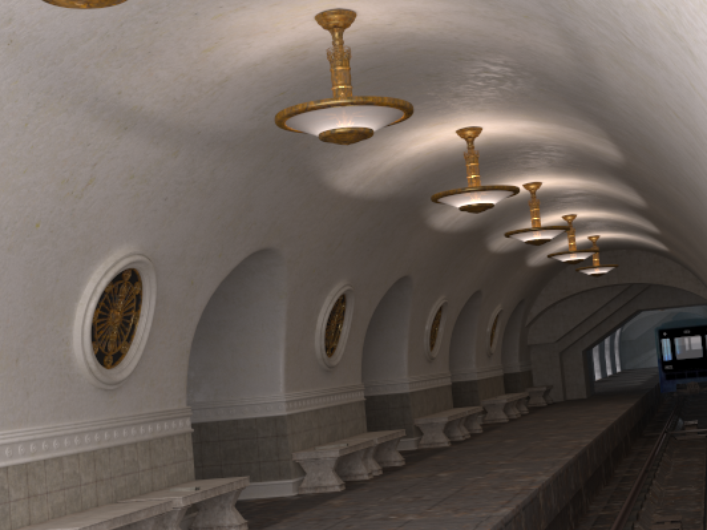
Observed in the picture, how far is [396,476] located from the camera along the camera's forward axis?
15446mm

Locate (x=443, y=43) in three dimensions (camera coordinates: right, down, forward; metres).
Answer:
(0.72, -1.78, 9.42)

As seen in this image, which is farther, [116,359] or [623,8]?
[116,359]

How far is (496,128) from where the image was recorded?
43.5 ft

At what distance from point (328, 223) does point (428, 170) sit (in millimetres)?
1615

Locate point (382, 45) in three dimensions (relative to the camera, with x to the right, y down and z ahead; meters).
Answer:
(0.23, -1.77, 9.55)

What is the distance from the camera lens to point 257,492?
47.4ft

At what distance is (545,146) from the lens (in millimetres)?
14406

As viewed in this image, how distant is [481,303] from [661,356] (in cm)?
1597

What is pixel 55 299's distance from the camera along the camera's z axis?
939 centimetres

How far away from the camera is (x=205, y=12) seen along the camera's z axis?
8.02 metres

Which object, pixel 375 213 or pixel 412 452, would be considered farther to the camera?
pixel 412 452

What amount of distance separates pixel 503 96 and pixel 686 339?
2955 centimetres

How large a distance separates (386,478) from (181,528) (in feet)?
14.3

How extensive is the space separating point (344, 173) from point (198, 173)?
117 inches

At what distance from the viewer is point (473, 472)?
1492 centimetres

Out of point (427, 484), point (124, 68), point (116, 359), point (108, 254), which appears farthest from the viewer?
point (427, 484)

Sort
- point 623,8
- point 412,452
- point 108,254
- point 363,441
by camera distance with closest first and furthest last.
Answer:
point 623,8 → point 108,254 → point 363,441 → point 412,452

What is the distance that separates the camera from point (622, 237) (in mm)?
27318

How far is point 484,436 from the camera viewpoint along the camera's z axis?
21590 mm

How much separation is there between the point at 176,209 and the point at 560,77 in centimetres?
356

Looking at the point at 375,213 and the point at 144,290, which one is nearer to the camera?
the point at 144,290

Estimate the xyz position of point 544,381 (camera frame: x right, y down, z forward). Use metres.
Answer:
(5.48, 3.36, 33.55)
